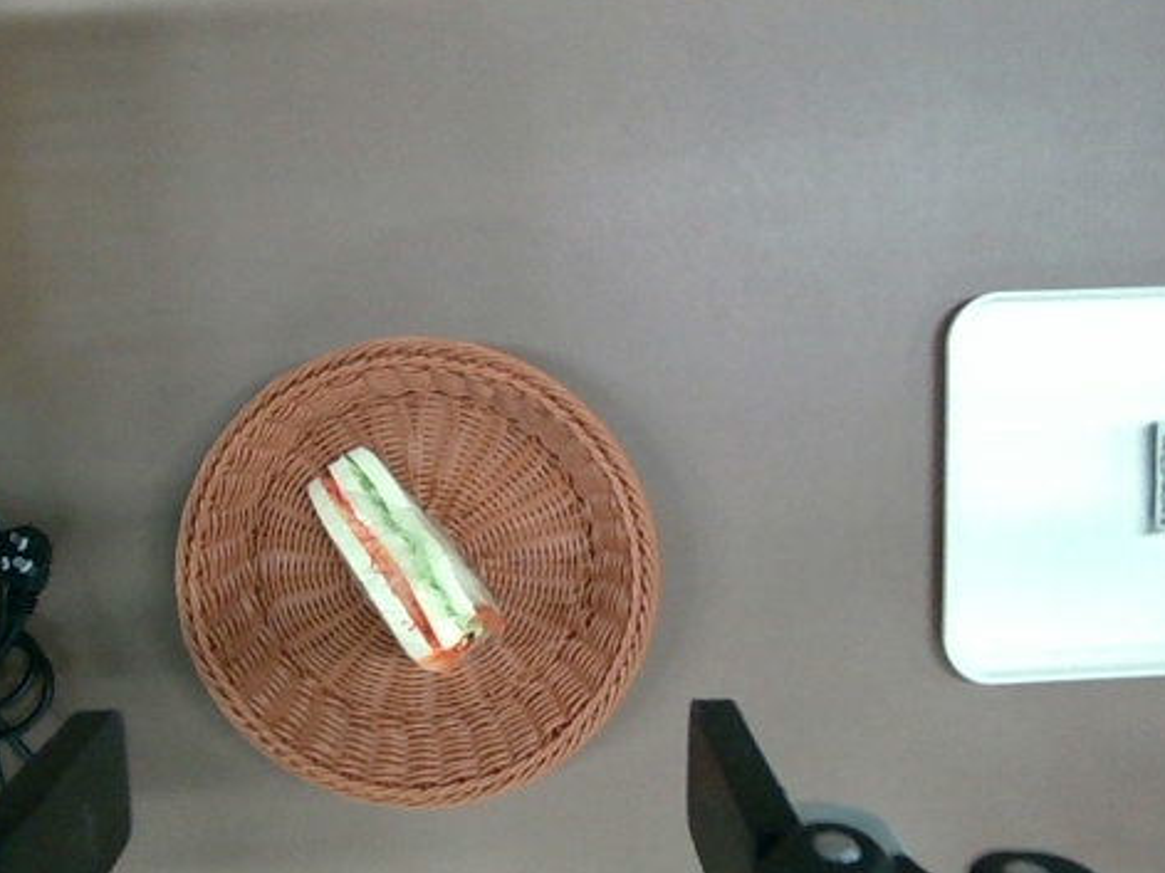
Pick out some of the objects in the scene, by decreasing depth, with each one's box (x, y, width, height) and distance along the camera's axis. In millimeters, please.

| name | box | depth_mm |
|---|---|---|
| round wicker basket | [178, 339, 482, 467] | 623 |
| sandwich | [309, 448, 193, 225] | 536 |

